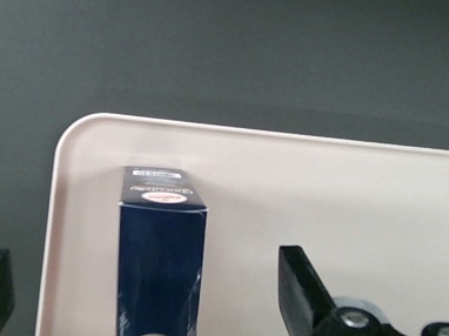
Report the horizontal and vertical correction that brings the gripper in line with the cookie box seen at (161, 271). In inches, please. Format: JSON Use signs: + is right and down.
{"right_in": 0.2, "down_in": 1.6}
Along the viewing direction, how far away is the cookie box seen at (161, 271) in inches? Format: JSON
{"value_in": 8.7}
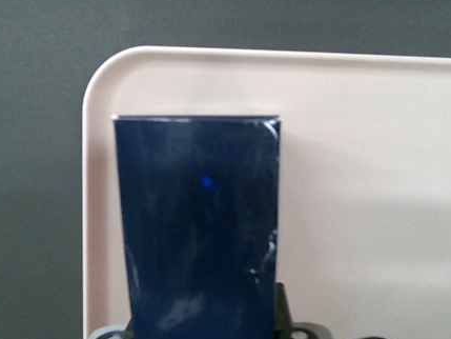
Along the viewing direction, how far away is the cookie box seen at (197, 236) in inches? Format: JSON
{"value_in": 4.2}
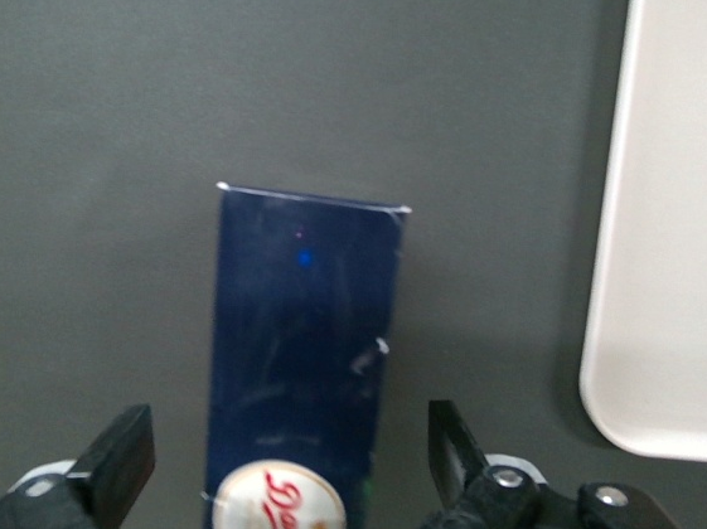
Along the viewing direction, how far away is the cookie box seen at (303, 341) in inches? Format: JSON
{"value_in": 5.9}
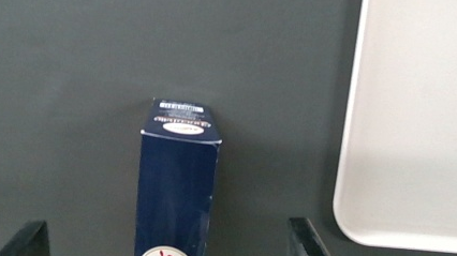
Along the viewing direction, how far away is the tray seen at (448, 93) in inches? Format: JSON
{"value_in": 12.6}
